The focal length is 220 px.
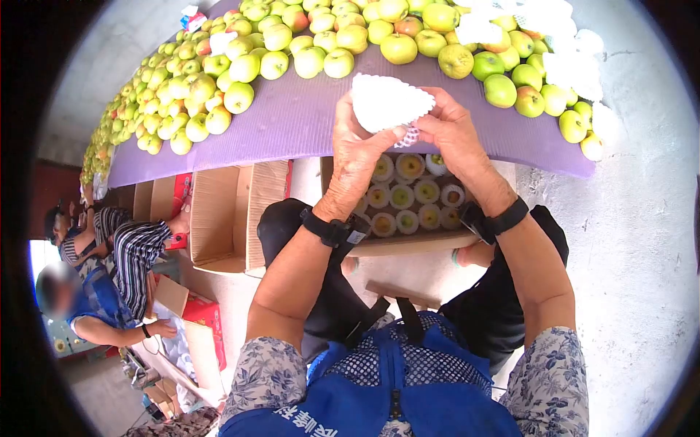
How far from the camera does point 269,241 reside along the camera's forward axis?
0.32 meters

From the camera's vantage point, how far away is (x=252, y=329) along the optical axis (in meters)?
0.26

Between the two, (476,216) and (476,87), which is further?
(476,87)

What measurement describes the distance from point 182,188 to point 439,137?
1.15 metres

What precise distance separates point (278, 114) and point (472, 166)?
13.77 inches

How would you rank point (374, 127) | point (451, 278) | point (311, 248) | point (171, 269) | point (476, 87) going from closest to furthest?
point (374, 127), point (311, 248), point (476, 87), point (451, 278), point (171, 269)

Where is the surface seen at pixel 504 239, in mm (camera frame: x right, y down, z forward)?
(173, 18, 253)

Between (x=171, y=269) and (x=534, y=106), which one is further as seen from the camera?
(x=171, y=269)

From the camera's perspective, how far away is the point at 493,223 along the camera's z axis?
270 mm

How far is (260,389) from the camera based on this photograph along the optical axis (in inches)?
6.31

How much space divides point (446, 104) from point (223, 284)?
105.3cm

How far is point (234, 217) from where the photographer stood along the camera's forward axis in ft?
2.72

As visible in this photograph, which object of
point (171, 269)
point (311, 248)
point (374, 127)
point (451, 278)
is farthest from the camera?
point (171, 269)

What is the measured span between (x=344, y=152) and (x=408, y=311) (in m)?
0.32

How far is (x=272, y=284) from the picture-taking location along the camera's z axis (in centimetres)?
27.2

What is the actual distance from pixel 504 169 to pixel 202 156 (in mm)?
953

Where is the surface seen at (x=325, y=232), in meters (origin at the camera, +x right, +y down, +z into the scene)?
(-0.058, 0.008, 0.277)

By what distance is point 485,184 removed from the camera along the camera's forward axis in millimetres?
232

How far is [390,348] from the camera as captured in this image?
0.872 ft

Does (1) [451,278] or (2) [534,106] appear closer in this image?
(2) [534,106]

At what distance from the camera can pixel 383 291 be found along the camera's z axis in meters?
0.74

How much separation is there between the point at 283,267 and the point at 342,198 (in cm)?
11.9

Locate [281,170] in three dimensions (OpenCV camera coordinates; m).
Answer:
(-0.279, -0.172, 0.639)
